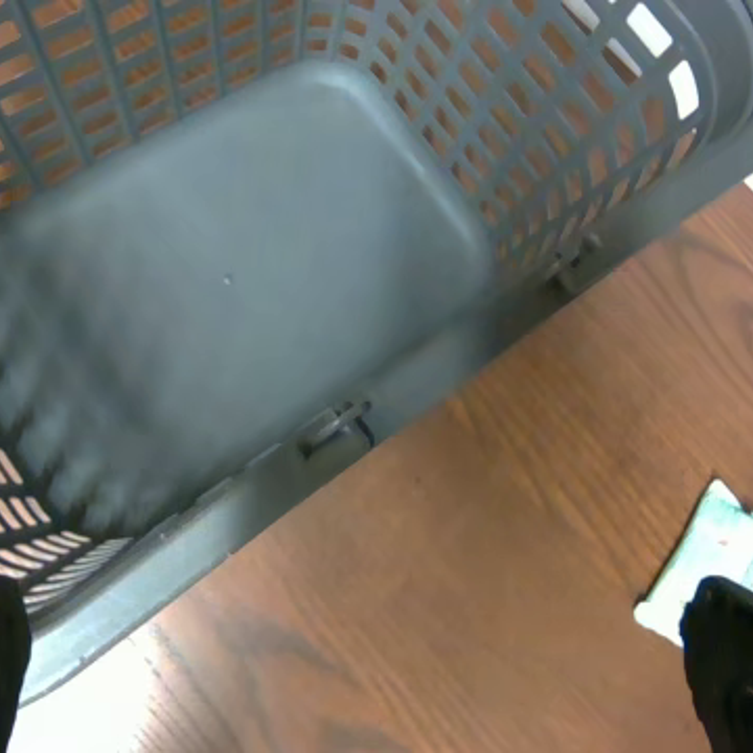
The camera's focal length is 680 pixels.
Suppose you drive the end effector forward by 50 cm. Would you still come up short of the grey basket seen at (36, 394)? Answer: No.
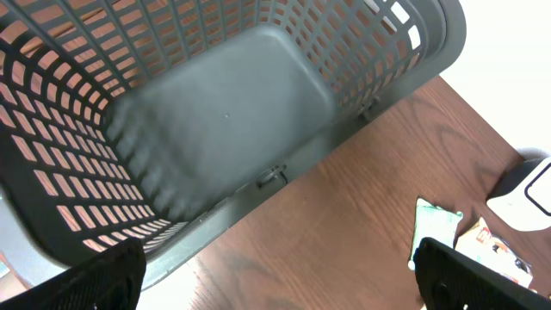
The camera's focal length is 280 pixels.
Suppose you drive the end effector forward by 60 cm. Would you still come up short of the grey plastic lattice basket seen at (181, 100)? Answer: No.
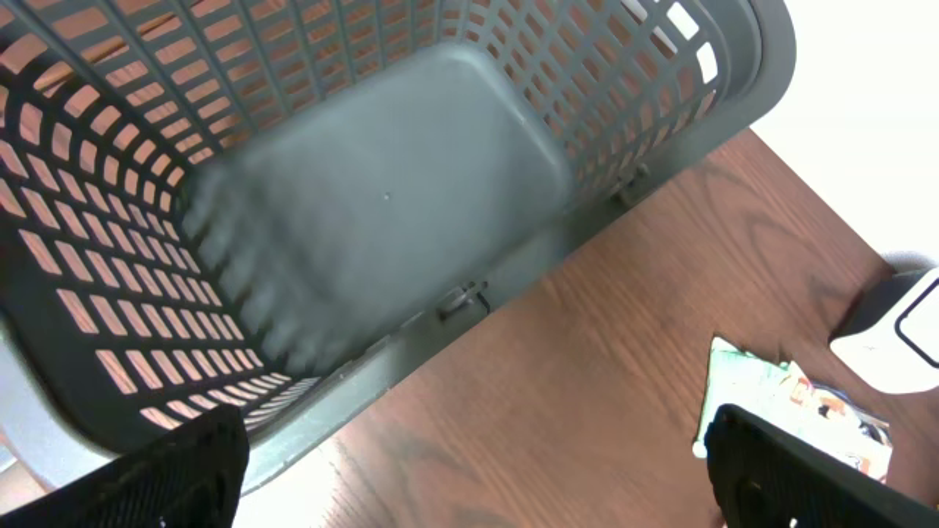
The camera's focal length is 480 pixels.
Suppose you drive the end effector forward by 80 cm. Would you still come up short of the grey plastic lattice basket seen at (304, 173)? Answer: No.
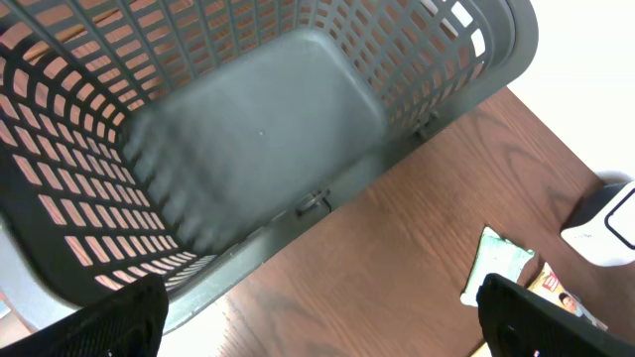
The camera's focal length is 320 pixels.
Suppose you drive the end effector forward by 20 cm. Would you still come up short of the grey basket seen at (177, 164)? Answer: Yes.
